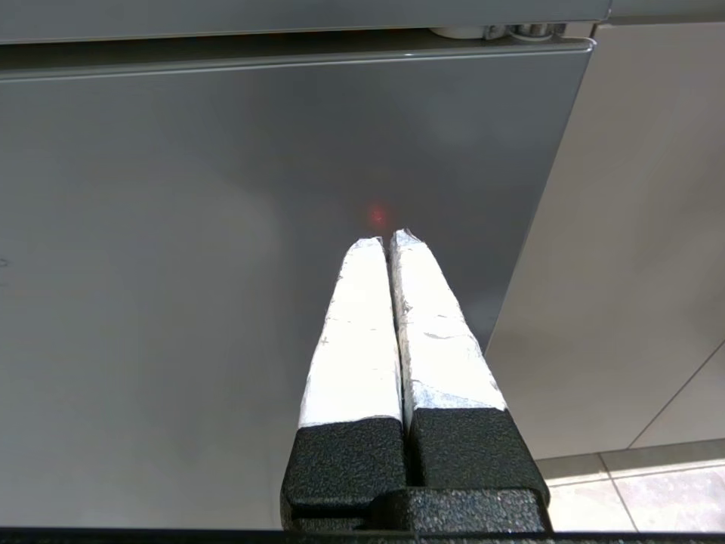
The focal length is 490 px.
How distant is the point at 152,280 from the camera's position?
0.306 m

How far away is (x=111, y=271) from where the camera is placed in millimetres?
296

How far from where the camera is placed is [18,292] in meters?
0.294

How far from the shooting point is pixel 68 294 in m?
0.303

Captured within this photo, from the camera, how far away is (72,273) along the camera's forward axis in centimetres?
29.2

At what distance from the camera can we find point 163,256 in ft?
0.962

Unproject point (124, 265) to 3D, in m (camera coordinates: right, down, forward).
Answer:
(-0.146, -0.004, 0.294)

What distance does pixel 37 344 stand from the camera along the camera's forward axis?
0.328 m

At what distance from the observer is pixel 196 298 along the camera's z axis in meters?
0.321

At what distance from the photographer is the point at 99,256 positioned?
11.24 inches
